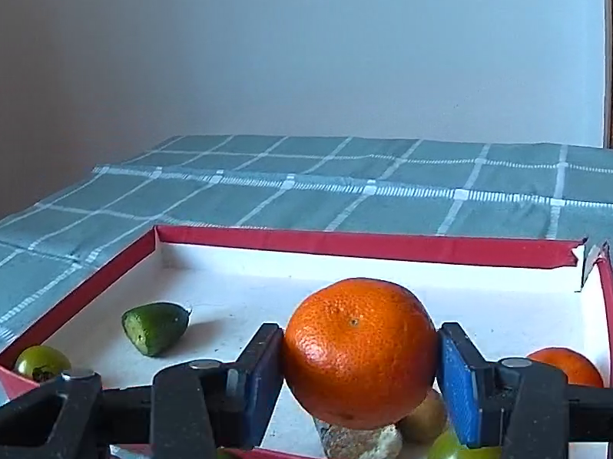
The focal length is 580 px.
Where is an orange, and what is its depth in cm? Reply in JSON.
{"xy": [359, 358], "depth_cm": 11.6}
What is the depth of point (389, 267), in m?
0.380
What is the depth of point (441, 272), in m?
0.371
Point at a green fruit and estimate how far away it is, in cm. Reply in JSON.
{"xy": [154, 330], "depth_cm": 31.1}
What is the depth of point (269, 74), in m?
0.921
